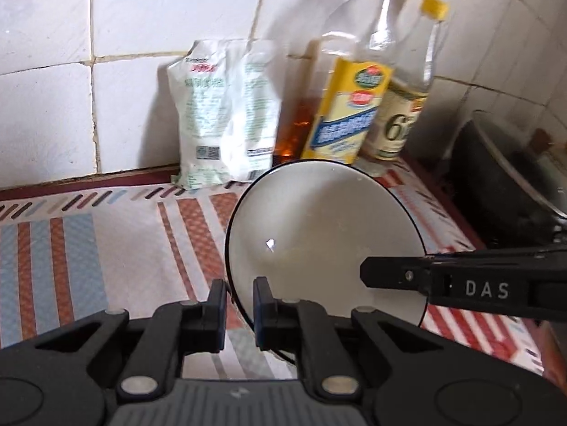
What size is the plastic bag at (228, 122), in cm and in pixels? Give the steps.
Actual span ≈ 13.8 cm
Edges: (224, 40), (231, 180)
Span in the image = √((231 − 224)² + (180 − 40)²) = 140 px
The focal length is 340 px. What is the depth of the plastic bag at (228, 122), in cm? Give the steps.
Depth = focal length × actual span / span in the image = 340 × 13.8 / 140 = 33.5 cm
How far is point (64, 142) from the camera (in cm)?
30.8
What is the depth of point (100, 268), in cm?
27.5
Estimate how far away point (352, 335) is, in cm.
8.7
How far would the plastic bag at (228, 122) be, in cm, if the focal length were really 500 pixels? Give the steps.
Depth = focal length × actual span / span in the image = 500 × 13.8 / 140 = 49.3 cm
